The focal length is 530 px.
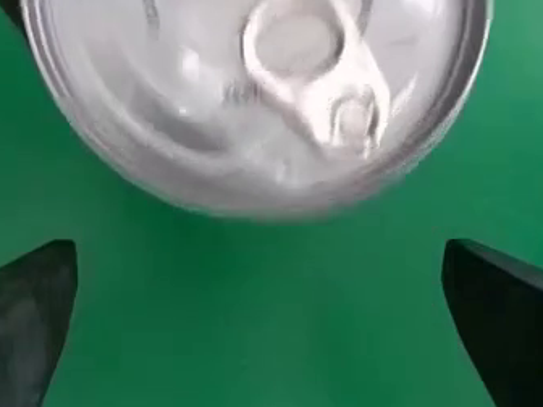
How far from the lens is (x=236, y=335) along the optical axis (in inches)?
6.14

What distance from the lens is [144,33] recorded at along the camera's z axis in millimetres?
99

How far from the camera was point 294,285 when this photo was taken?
0.535ft

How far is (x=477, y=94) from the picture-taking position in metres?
0.193

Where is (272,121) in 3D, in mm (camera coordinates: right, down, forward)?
(0, -16, 103)

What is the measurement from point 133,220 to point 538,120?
146 millimetres

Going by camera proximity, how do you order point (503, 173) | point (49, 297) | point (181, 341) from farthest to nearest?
1. point (503, 173)
2. point (181, 341)
3. point (49, 297)

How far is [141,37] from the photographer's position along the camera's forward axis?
0.326 feet

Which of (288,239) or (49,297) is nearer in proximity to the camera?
(49,297)

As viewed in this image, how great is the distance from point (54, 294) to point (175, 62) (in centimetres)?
4.9

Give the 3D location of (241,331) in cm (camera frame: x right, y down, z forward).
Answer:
(-0.9, 3.8, 15.7)

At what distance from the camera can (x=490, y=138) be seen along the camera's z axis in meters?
0.189

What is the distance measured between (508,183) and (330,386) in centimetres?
9.1

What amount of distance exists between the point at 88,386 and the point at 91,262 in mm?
35

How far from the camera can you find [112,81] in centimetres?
9.8

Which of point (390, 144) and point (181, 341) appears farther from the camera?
point (181, 341)

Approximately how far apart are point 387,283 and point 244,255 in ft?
0.148

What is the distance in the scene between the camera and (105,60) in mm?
98

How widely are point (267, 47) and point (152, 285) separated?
83 mm

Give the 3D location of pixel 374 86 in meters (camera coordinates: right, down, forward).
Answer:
(0.020, -0.023, 0.106)

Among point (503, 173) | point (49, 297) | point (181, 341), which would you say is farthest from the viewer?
point (503, 173)

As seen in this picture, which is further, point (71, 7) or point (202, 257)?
point (202, 257)

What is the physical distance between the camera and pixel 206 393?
0.150 metres
